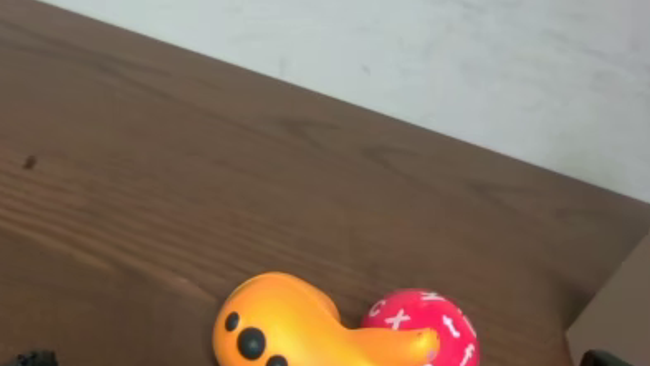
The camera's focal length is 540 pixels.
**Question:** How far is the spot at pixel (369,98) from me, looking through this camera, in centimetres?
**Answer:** 60.7 centimetres

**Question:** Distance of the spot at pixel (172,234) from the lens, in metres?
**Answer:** 0.348 metres

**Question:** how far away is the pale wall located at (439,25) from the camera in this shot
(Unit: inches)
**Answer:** 22.0 inches

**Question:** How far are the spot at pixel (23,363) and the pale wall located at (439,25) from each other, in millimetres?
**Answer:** 537 millimetres

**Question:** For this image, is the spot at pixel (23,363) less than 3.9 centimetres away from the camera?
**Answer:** No

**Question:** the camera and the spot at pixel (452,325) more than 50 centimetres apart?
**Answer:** No

